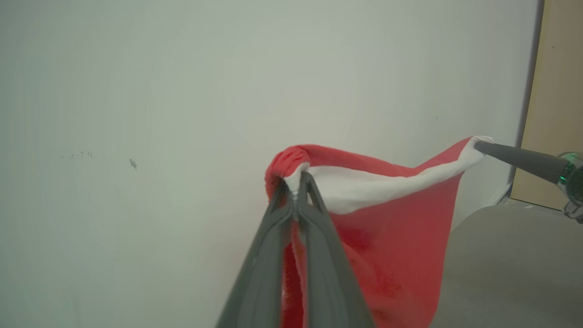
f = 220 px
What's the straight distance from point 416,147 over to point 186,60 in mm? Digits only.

501

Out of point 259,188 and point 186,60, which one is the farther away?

point 259,188

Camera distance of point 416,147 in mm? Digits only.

522

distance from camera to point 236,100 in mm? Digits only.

263

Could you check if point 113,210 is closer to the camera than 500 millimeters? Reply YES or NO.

YES

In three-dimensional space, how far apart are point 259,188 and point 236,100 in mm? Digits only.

116

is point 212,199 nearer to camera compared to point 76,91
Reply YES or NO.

NO

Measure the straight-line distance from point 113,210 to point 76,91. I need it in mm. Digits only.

111

